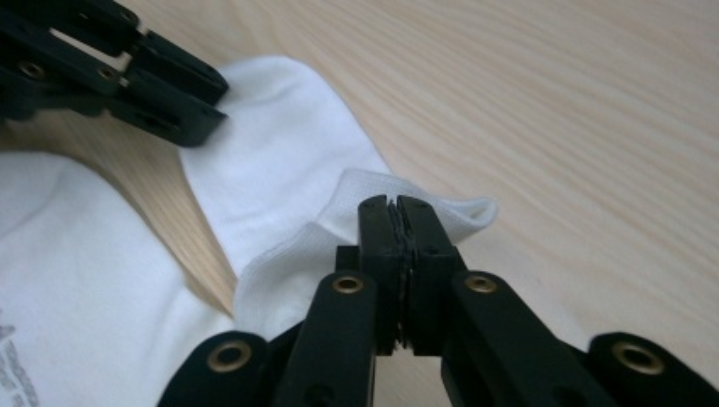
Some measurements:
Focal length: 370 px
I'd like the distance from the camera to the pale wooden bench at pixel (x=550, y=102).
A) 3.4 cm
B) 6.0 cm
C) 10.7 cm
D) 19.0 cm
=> D
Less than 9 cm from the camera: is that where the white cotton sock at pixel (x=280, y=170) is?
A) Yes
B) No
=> B
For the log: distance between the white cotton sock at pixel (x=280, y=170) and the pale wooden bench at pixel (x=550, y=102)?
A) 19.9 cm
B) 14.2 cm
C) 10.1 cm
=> B
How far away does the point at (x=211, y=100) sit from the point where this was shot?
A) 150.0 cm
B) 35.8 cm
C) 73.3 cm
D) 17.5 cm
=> D
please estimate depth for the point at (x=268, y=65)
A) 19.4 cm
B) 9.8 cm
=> A
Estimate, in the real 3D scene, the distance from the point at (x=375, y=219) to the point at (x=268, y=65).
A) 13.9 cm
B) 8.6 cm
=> A
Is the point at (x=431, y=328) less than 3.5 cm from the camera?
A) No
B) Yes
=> A
